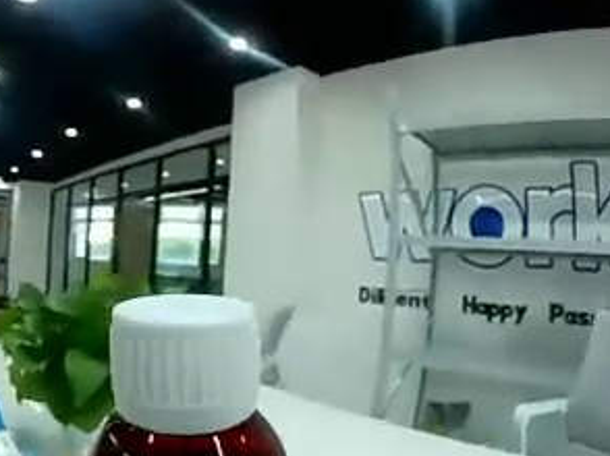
Quick one: depth of point (x=212, y=255) (feet)?
Answer:
14.6 feet
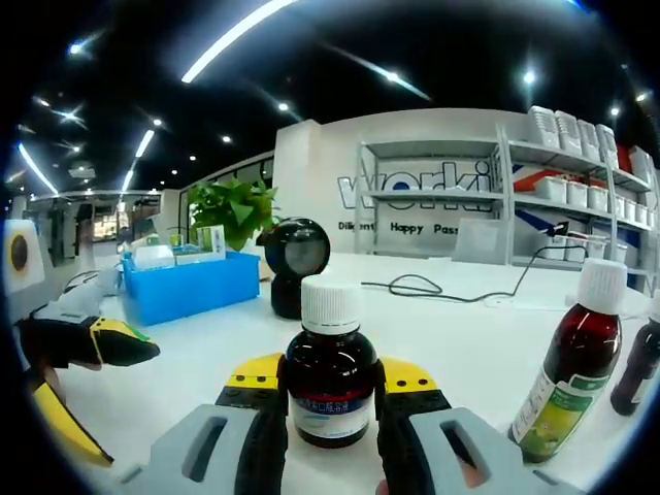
Quick one: depth of point (x=413, y=109) (feet)?
Answer:
7.6 feet
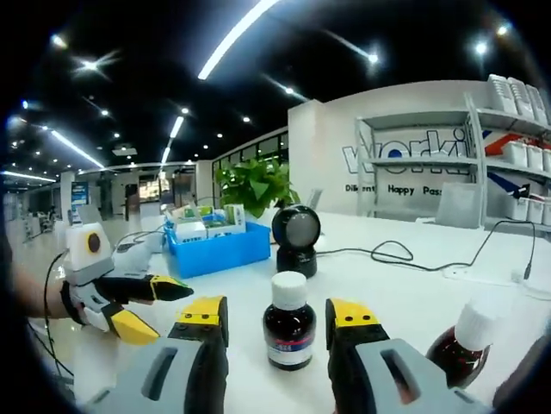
Quick one: depth of point (x=265, y=136) (feet)?
Answer:
16.1 feet
